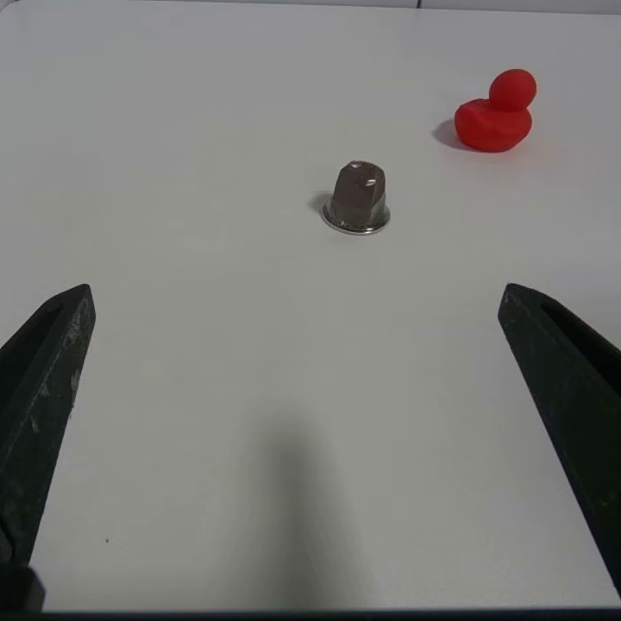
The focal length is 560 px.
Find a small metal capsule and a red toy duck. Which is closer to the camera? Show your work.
Small metal capsule: pixel (357, 197), depth: about 32.2 cm
Red toy duck: pixel (496, 114), depth: about 38.9 cm
Compare the depths: 32.2 < 38.9
Answer: small metal capsule
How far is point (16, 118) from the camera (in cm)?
43.9
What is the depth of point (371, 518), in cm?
21.9
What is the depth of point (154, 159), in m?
0.396
